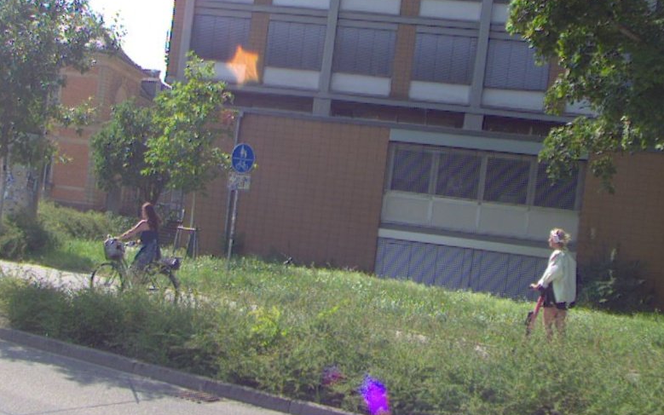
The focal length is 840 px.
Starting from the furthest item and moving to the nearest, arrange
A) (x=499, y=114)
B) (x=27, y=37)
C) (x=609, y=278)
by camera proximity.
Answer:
(x=499, y=114), (x=609, y=278), (x=27, y=37)

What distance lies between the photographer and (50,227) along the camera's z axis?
21.6 metres

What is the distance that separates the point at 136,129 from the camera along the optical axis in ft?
112

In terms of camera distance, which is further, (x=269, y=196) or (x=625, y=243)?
(x=269, y=196)

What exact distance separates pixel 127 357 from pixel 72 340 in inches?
43.4

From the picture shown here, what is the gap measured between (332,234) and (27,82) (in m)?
16.2

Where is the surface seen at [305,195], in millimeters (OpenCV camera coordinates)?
(-855, -344, 26464)

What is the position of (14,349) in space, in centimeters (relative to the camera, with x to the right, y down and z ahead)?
(-360, 155, 923)

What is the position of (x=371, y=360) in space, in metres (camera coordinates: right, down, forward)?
(0.38, 1.46, 8.29)

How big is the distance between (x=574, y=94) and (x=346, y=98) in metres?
24.3

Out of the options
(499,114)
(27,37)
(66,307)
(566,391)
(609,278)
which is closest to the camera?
(566,391)

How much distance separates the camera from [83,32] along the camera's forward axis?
10.9m

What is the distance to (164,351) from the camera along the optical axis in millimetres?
9001

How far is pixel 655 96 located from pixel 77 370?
917 centimetres

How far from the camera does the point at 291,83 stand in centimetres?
3928

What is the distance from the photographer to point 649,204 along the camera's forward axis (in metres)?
24.8

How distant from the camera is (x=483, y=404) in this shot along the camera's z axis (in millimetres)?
7331

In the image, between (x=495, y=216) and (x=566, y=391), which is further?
(x=495, y=216)

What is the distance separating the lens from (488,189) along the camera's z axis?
2852 centimetres

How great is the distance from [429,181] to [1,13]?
1655 cm

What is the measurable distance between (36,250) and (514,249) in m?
13.7

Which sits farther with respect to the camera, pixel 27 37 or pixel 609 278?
pixel 609 278

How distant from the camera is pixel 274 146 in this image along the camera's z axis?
2671 centimetres
